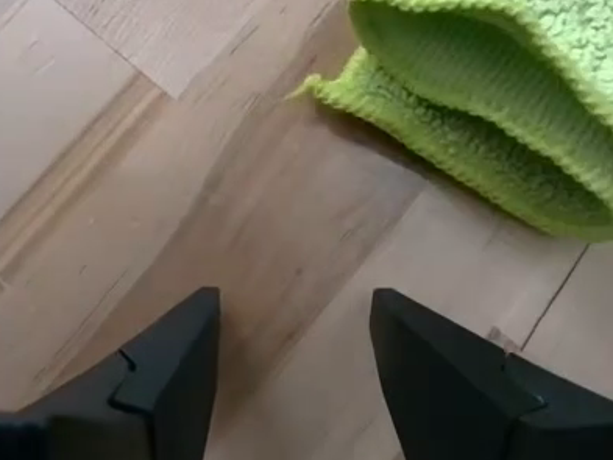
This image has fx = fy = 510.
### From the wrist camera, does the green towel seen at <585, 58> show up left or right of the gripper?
right

